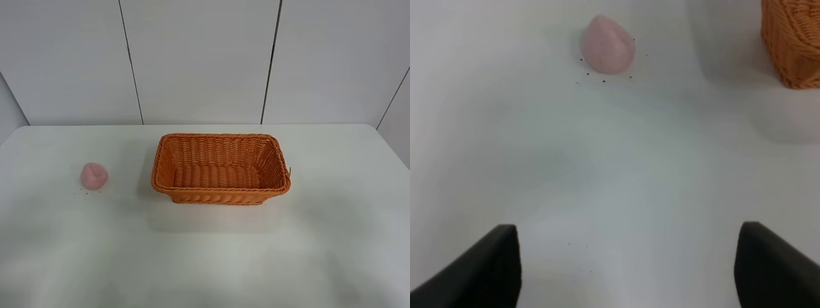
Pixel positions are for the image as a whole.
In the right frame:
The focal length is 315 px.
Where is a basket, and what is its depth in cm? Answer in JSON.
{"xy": [794, 45], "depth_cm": 37.4}
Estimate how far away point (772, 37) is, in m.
0.46
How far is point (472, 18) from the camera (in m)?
0.53
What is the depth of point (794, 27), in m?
0.38
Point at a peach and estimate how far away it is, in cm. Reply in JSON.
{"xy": [609, 43], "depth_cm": 45.7}
